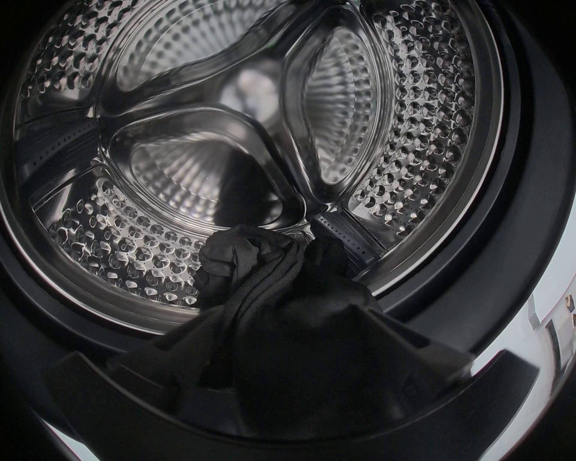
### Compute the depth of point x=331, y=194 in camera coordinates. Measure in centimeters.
Estimated at 31cm.

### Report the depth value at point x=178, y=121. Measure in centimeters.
Maybe 17cm.

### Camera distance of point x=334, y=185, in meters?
Depth: 0.31m.

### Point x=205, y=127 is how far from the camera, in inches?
7in.

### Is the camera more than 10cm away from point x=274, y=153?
Yes.

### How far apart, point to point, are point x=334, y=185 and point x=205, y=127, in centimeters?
Just about 25cm.

